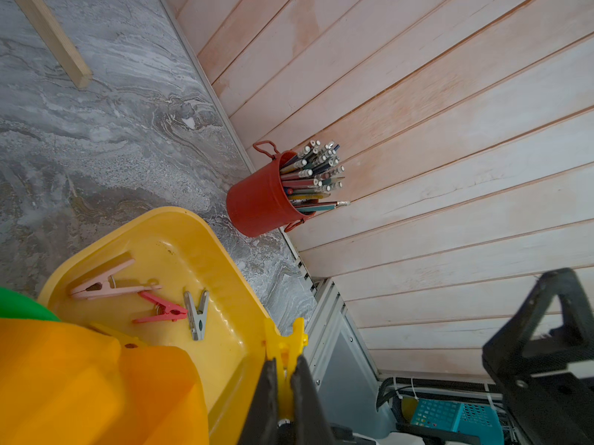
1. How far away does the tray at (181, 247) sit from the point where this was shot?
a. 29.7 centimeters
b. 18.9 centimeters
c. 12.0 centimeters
a
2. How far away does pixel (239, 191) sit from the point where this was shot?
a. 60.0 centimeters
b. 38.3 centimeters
b
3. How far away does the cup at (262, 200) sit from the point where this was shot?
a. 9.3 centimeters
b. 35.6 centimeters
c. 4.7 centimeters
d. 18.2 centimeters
b
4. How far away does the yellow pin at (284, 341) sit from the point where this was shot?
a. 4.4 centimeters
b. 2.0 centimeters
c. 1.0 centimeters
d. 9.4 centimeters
d
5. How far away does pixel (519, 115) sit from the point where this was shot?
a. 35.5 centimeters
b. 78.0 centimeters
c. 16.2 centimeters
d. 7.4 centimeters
a
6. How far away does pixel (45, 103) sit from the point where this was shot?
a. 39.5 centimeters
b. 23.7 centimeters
b
